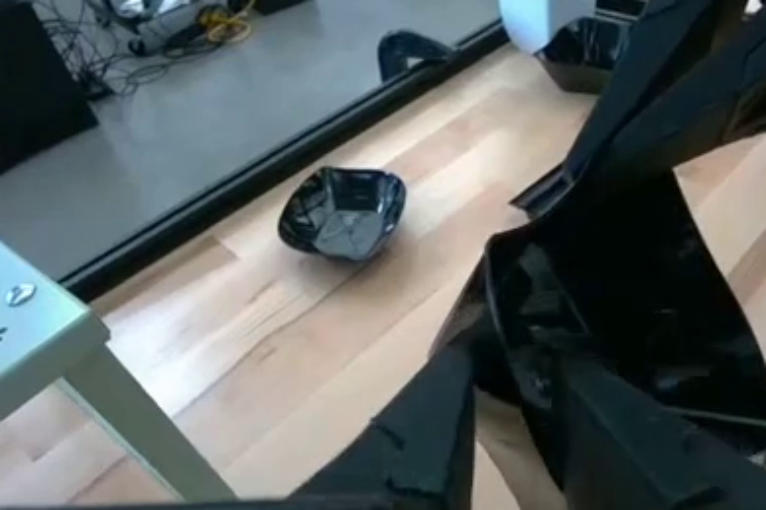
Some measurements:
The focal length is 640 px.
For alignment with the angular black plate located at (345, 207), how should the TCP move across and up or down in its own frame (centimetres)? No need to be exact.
9 left / 6 down
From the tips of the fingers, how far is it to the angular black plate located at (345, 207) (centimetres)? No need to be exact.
35
